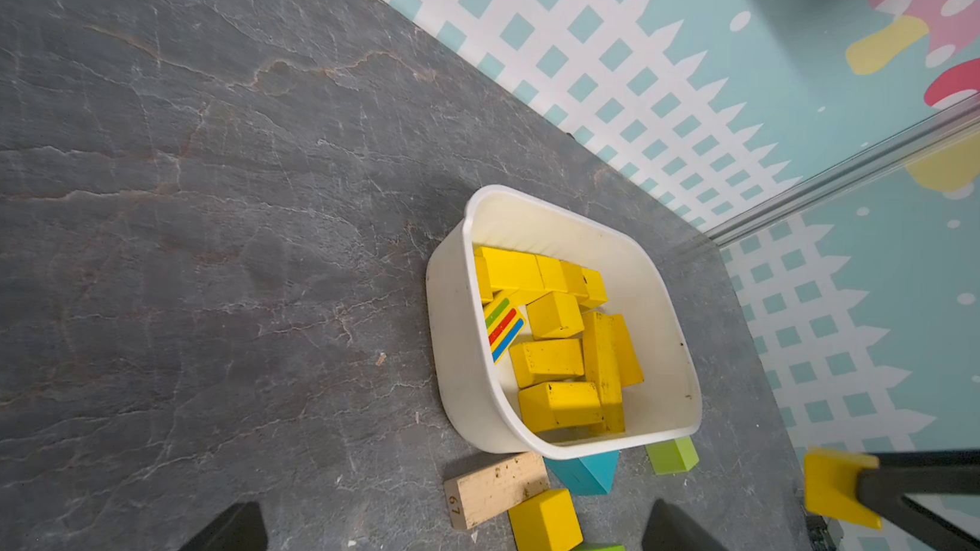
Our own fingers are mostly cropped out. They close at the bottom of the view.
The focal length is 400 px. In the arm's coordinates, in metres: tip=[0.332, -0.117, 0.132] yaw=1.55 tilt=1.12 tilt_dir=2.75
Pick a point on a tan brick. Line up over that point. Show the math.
Tan brick: pixel (494, 485)
Spot straight below the gripper: (288, 538)
Error right in the image ≈ 0.111 m
Error up in the image ≈ 0.026 m
Image right, in the arm's axes = (cos(yaw), sin(yaw)) = (cos(1.55), sin(1.55)) = (0.021, 1.000)
Image up, in the arm's axes = (-sin(yaw), cos(yaw)) = (-1.000, 0.021)
Move = error right * image right + error up * image up = 0.111 * (0.021, 1.000) + 0.026 * (-1.000, 0.021) = (-0.024, 0.112) m
Target = tip + move = (0.332, -0.117) + (-0.024, 0.112) = (0.308, -0.005) m
Distance to move = sqrt((-0.024)^2 + 0.112^2) = 0.115 m
Already lined up (within 0.02 m)? 0.115 >= 0.02, so no
